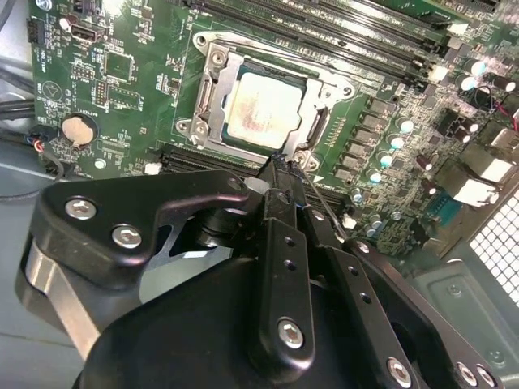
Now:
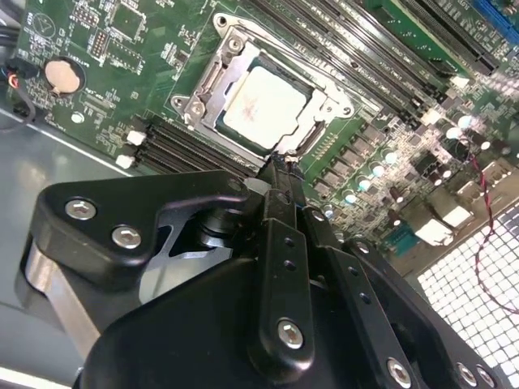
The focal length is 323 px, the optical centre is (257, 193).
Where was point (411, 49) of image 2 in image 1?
[397, 11]
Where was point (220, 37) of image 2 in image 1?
[203, 56]
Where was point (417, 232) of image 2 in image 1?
[455, 197]
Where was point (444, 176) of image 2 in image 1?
[472, 130]
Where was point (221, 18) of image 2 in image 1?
[200, 37]
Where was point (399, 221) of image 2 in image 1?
[435, 189]
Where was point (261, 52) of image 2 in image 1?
[245, 58]
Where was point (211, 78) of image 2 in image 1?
[205, 96]
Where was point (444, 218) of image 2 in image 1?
[483, 175]
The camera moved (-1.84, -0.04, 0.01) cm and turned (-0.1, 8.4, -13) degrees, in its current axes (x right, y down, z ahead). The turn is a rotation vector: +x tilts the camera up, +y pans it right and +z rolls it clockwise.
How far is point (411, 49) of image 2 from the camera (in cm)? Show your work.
In image 1: (397, 11)
Lens distortion: small
With the camera's turn undone = (397, 11) rotated by (0.1, -8.4, 13) degrees = (379, 50)
Parallax in x = 379 - 411 = -32 px
Pixels from centre = 379 - 257 = 122 px
Depth = (focal length * move right - pixels from centre * move ahead) / parallax = (323 * (-1.84) - 122 * 0.01) / (-32) = (-594.32 - 1.22) / (-32) = -595.54 / (-32) = 18.6 cm
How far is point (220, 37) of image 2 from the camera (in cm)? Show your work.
In image 1: (203, 56)
Lens distortion: small
With the camera's turn undone = (203, 56) rotated by (0.1, -8.4, 13) degrees = (187, 37)
Parallax in x = 187 - 220 = -33 px
Pixels from centre = 187 - 257 = -70 px
Depth = (focal length * move right - pixels from centre * move ahead) / parallax = (323 * (-1.84) - (-70) * 0.01) / (-33) = (-594.32 - (-0.7)) / (-33) = -593.62 / (-33) = 18.0 cm
